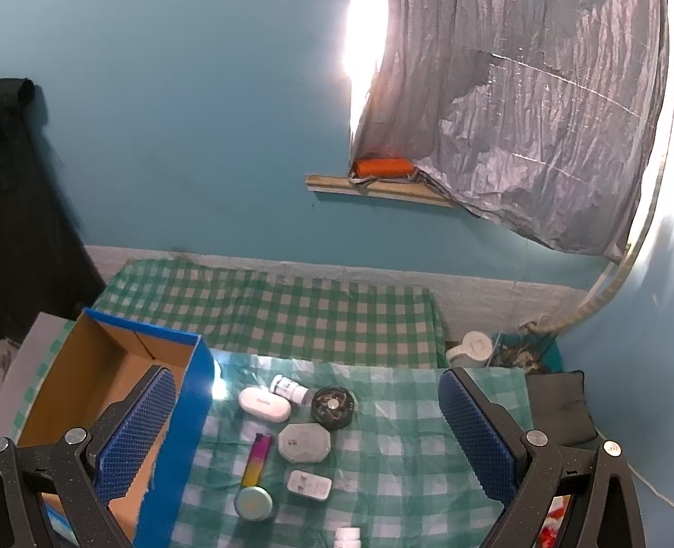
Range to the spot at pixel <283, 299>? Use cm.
It's about 97.4 cm away.
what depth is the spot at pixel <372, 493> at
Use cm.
I'd estimate 33.5 cm.
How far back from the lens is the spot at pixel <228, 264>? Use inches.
41.1 in from the camera.
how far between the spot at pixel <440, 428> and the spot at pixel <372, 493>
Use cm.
13.5 cm
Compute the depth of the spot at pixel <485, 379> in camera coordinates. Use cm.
That's 45.1 cm.
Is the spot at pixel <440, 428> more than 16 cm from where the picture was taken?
yes
